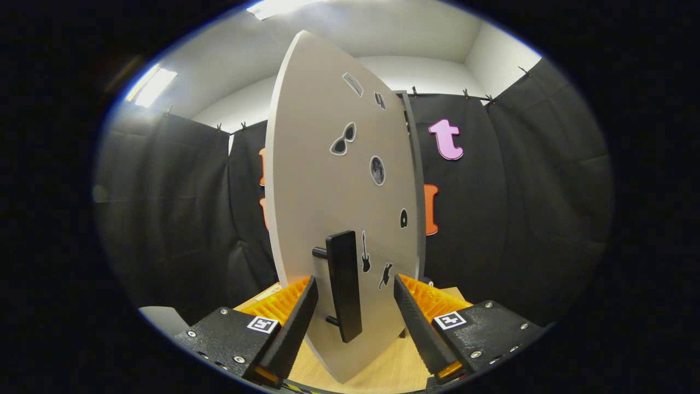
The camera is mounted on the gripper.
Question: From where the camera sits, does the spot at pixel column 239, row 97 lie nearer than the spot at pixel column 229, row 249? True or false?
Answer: False.

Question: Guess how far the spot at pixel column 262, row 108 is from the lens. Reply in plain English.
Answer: The depth of the spot at pixel column 262, row 108 is 1.01 meters.

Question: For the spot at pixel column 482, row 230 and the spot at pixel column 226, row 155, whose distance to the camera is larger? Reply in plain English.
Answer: Of the spot at pixel column 482, row 230 and the spot at pixel column 226, row 155, the more distant from the viewpoint is the spot at pixel column 226, row 155.

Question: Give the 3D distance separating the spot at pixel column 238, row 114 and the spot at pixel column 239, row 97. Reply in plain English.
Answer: The distance from the spot at pixel column 238, row 114 to the spot at pixel column 239, row 97 is 0.28 meters.

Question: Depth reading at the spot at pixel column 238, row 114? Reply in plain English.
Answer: The distance between the lens and the spot at pixel column 238, row 114 is 1.04 meters.

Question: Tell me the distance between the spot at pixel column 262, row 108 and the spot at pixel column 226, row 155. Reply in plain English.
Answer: Measured point to point, the spot at pixel column 262, row 108 and the spot at pixel column 226, row 155 are 0.47 meters apart.

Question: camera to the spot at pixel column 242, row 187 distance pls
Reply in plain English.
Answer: The distance between the camera and the spot at pixel column 242, row 187 comes out to 0.97 meters.

